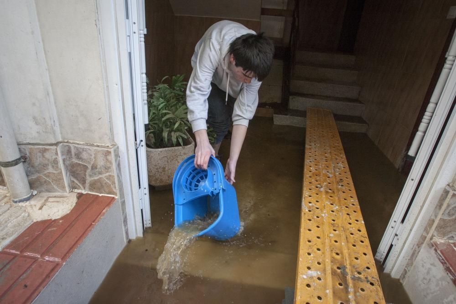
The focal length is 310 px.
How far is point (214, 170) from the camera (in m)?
1.56
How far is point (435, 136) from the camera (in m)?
1.41
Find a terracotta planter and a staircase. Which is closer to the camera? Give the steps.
Terracotta planter: pixel (166, 163), depth ≈ 207.8 cm
Staircase: pixel (323, 90), depth ≈ 405.1 cm
Compare the depths: 207.8 < 405.1
Answer: terracotta planter
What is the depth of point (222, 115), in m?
2.20
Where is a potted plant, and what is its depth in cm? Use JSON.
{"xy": [167, 131], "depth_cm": 208.8}
